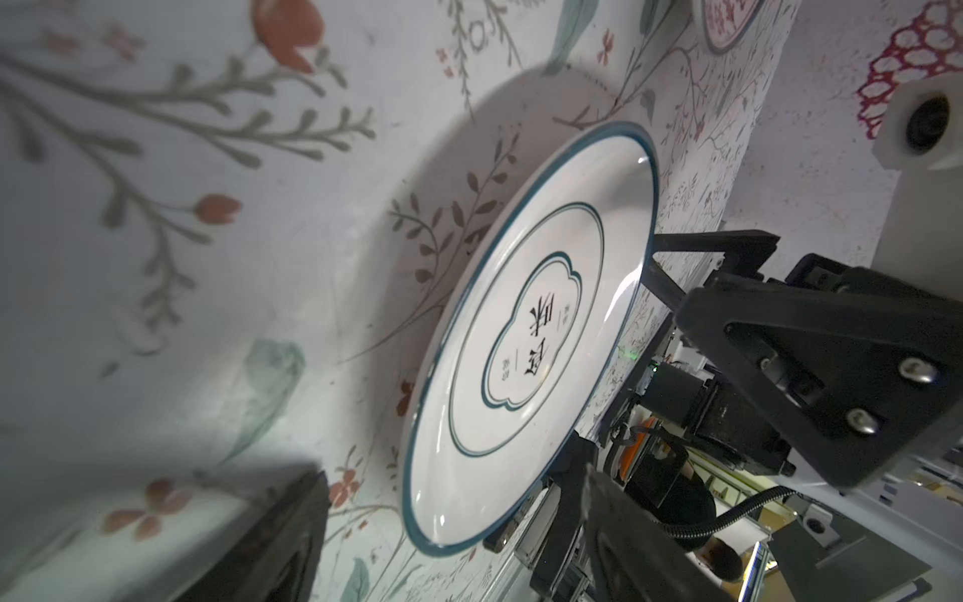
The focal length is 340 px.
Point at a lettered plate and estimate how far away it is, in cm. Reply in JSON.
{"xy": [536, 312], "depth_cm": 14.5}
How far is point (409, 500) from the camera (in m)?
0.111
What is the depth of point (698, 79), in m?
0.204
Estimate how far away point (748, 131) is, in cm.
40.2
